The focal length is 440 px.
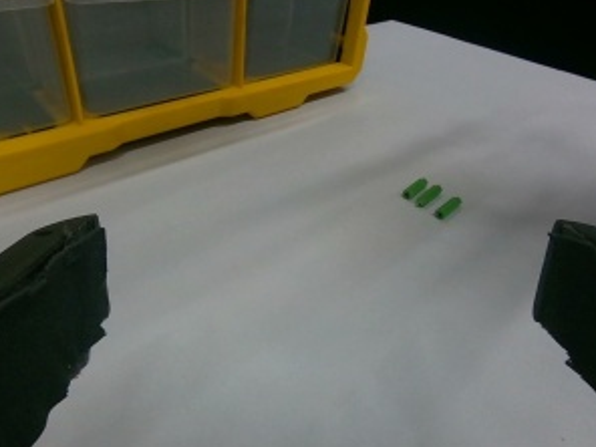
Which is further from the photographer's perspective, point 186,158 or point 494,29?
point 494,29

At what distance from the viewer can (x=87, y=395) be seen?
15.0cm

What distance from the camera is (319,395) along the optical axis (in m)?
0.163

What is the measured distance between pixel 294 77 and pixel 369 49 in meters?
0.220

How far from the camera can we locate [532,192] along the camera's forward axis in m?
0.305

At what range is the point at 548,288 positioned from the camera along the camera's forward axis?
7.7 cm

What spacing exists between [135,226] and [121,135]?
7.6cm

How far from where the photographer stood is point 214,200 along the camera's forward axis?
25.0 cm

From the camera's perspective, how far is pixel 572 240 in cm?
7.2

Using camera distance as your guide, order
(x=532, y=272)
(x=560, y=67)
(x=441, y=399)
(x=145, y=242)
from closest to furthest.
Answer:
(x=441, y=399), (x=145, y=242), (x=532, y=272), (x=560, y=67)

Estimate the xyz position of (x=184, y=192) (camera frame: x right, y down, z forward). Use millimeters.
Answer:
(-67, -18, 253)

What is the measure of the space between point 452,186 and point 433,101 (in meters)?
0.154

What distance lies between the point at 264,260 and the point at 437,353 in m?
0.089

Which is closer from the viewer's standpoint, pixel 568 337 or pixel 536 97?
pixel 568 337

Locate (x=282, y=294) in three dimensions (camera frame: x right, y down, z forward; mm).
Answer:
(-7, 33, 200)

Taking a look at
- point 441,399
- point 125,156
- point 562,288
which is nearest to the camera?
point 562,288

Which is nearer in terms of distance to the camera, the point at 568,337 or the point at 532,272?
the point at 568,337

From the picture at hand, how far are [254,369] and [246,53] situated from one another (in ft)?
0.772

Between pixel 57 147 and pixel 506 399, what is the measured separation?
0.829 feet

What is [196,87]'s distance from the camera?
303 millimetres

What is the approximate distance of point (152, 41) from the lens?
262mm

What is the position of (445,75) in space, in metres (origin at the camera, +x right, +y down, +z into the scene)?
(0.163, -0.164, 0.487)

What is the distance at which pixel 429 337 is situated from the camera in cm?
19.2
